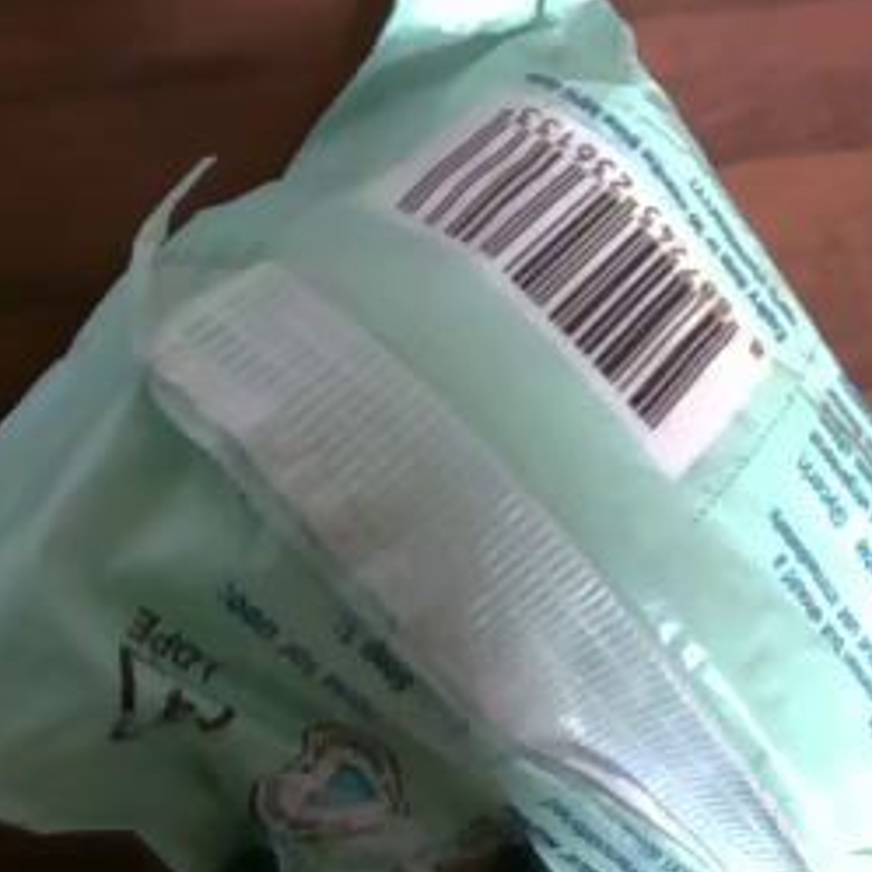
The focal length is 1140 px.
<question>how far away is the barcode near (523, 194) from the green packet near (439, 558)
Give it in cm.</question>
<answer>Straight-line distance, the green packet near (439, 558) to the barcode near (523, 194): 2.6 centimetres.</answer>
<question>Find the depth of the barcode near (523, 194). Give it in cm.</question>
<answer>The depth of the barcode near (523, 194) is 7.7 centimetres.</answer>
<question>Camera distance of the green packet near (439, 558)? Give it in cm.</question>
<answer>The z-distance from the camera to the green packet near (439, 558) is 7.1 centimetres.</answer>
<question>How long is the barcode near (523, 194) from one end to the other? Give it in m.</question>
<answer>A ruler laid along the barcode near (523, 194) would read about 0.023 metres.</answer>
